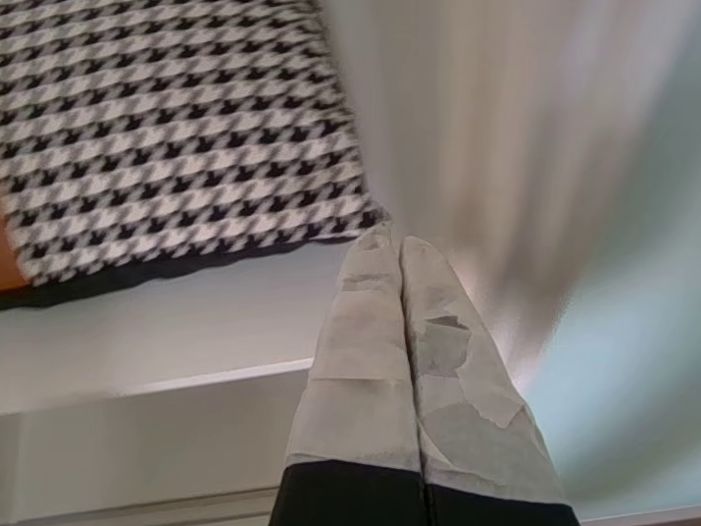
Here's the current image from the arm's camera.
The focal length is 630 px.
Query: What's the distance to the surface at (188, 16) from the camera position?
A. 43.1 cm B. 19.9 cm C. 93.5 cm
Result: A. 43.1 cm
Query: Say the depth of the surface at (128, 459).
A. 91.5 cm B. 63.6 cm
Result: A. 91.5 cm
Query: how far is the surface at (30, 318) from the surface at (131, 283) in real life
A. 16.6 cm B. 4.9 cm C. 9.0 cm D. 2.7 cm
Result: C. 9.0 cm
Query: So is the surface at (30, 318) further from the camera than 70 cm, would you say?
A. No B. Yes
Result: A. No
